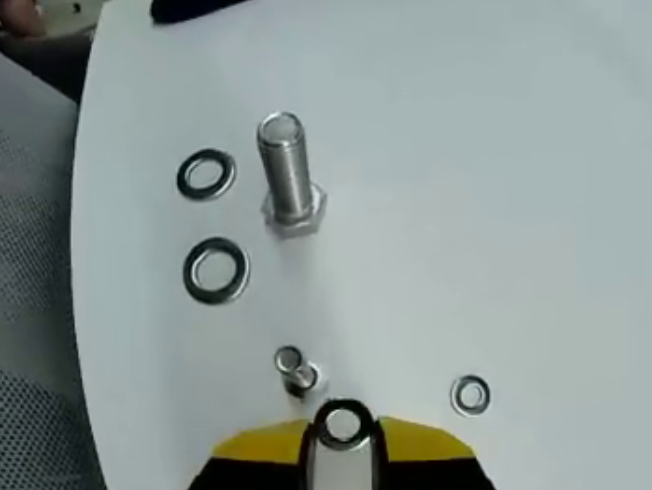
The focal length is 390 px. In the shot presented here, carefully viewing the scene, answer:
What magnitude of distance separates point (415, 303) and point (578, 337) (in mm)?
92

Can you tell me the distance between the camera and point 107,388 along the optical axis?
170 mm

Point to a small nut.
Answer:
(294, 365)

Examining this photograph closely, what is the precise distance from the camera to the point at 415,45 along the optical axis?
27.1cm

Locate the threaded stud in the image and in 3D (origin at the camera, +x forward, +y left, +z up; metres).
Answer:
[286,169], at (0.161, 0.016, 0.031)

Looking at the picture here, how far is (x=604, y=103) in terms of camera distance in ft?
0.812

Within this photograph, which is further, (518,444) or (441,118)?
(441,118)

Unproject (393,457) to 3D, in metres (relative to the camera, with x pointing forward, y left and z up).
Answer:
(0.084, -0.016, -0.051)

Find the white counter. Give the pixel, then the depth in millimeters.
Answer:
[600,139], 231 millimeters

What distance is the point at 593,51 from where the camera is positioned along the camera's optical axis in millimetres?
280

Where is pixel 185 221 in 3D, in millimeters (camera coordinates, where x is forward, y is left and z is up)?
(210, 78, 13)

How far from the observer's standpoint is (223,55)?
0.274m

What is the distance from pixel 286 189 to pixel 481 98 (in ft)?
0.535

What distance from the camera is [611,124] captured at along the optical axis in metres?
0.238

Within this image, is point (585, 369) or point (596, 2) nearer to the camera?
point (585, 369)

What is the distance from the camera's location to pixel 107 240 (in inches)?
8.16

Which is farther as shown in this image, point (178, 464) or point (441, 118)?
point (441, 118)

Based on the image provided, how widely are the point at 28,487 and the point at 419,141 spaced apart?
298 mm

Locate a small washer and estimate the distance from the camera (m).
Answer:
[473, 393], 0.166 m

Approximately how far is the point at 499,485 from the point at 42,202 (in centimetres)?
32.2

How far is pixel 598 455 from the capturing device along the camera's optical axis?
0.477 feet
